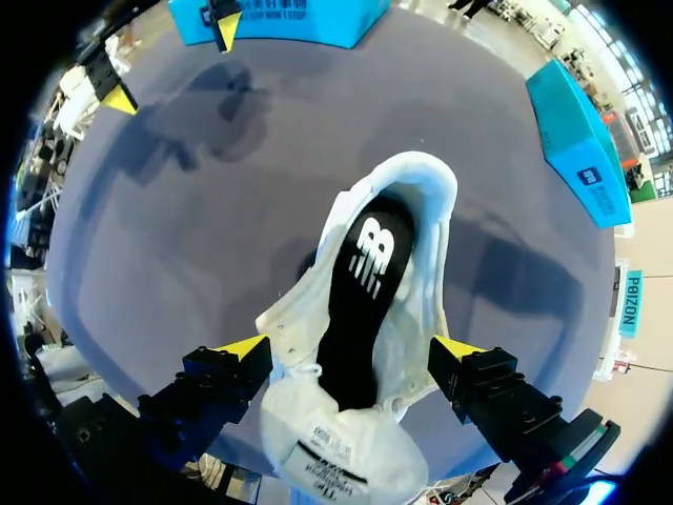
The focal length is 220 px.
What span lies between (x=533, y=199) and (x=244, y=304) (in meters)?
0.43

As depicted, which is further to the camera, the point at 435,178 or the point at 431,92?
the point at 431,92

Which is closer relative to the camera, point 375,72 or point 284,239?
point 284,239

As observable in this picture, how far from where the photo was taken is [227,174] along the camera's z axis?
7.76 inches

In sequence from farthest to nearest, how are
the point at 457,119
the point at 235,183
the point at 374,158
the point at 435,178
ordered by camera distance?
the point at 457,119 → the point at 374,158 → the point at 235,183 → the point at 435,178

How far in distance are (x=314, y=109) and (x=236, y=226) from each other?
16.0 centimetres

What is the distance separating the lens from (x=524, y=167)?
262 mm

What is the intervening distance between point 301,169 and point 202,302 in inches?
6.74

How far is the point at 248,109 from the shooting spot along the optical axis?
0.20 metres

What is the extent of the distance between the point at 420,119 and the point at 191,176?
0.28 m

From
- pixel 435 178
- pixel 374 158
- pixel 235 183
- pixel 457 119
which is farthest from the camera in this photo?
pixel 457 119

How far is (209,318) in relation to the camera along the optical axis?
0.617 feet

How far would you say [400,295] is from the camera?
16.5cm

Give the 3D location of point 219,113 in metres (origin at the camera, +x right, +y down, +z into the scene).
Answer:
(-0.166, -0.183, 0.196)

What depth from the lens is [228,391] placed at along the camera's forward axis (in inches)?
2.38

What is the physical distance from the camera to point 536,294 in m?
0.25

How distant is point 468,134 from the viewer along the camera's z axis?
0.24 meters

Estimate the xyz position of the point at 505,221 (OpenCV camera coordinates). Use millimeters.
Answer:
(210, -51, 246)

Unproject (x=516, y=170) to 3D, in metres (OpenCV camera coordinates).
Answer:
(0.262, -0.139, 0.258)

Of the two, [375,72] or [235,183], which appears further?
[375,72]

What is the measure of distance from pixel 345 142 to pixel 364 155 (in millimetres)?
25

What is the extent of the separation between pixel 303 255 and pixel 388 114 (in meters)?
0.20

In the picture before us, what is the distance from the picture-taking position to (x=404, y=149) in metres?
0.23
